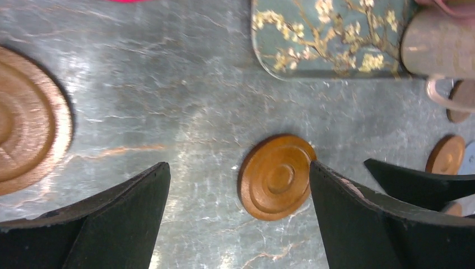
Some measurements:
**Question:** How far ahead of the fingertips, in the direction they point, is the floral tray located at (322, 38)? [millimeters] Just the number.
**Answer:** 172

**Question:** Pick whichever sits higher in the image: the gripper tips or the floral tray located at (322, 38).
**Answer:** the floral tray located at (322, 38)

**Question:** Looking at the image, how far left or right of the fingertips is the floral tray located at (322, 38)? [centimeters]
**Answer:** 9.3 to the right

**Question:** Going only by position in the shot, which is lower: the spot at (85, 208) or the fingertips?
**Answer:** the spot at (85, 208)

